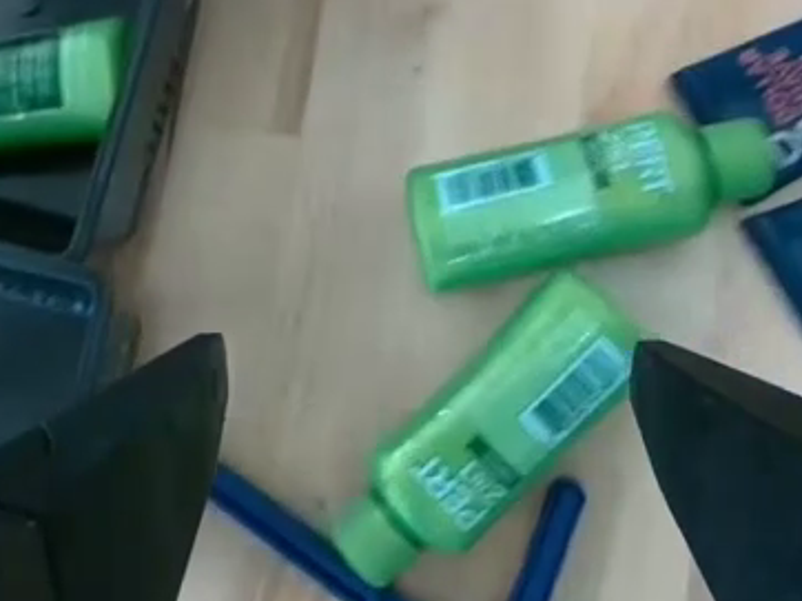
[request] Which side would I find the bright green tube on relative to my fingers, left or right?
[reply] right
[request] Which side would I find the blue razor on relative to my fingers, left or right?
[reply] left
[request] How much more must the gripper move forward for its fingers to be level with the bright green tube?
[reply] 6.6 centimetres
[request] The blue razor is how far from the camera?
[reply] 21.3 centimetres
